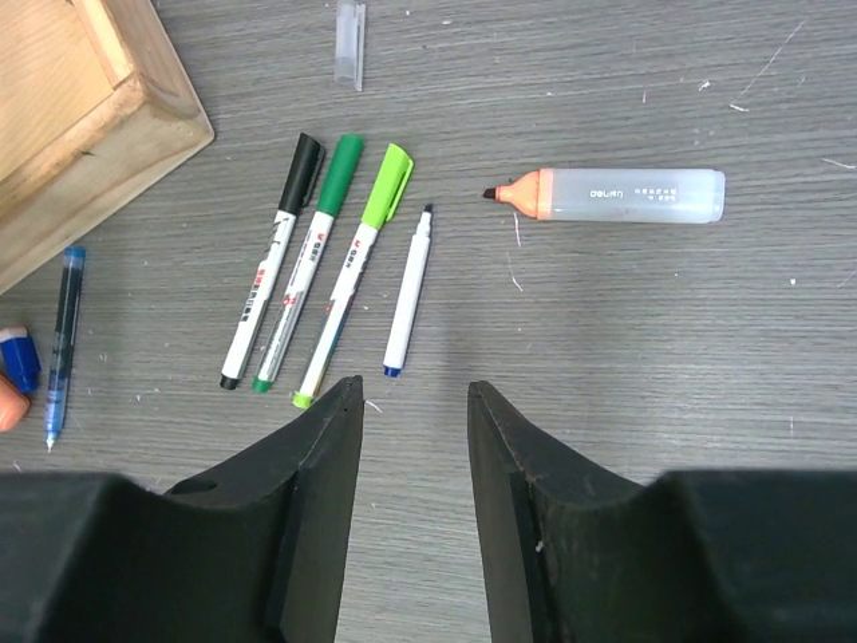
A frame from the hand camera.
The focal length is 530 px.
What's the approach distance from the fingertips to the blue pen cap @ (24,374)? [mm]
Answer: 97 mm
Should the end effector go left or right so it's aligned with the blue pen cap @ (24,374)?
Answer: left
